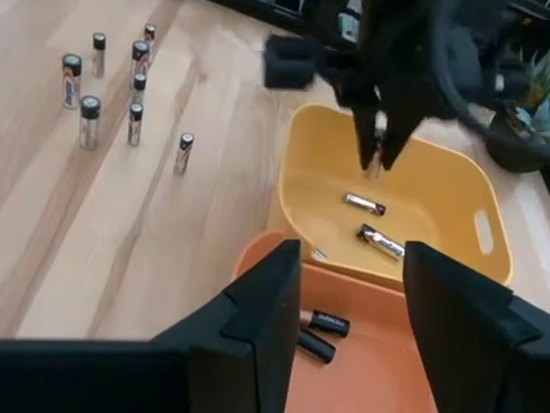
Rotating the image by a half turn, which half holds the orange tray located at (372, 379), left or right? left
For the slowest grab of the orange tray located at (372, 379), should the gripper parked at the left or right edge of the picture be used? left
